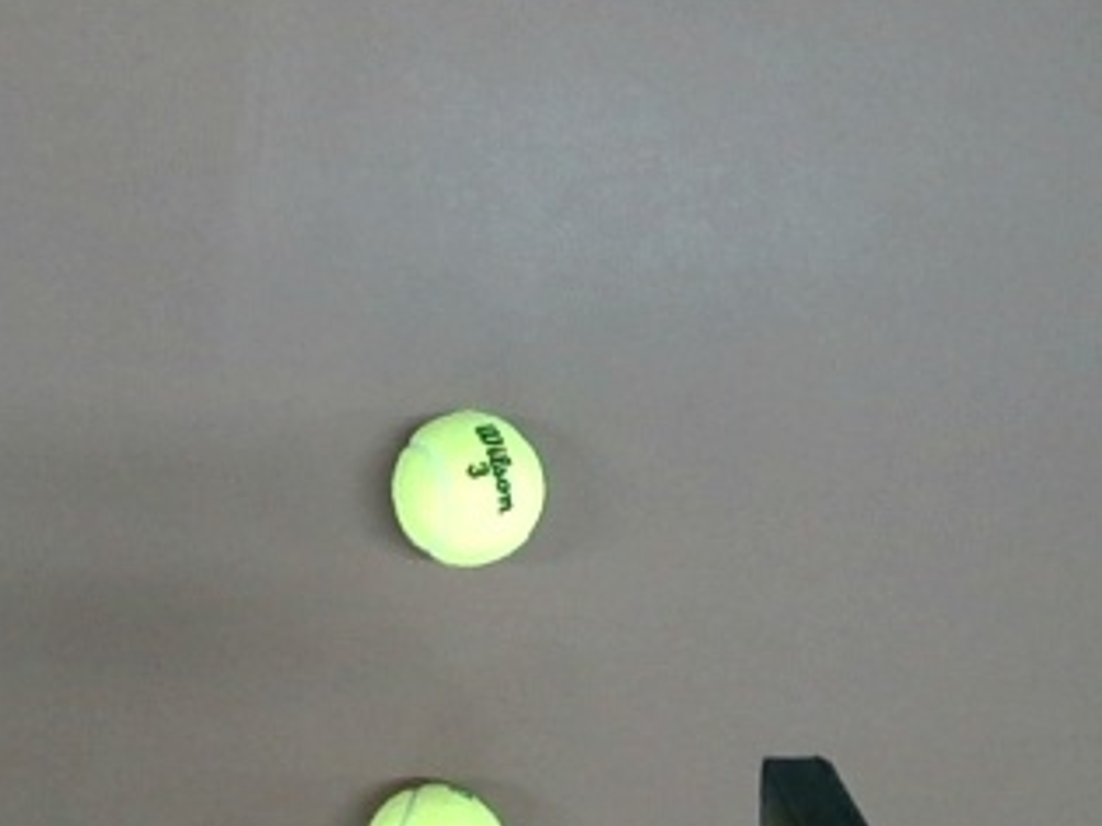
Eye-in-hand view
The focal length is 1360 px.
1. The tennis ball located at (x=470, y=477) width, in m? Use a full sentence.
Edge to edge, the tennis ball located at (x=470, y=477) spans 0.068 m.
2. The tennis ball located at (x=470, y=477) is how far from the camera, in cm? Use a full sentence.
The tennis ball located at (x=470, y=477) has a depth from the camera of 58.6 cm.
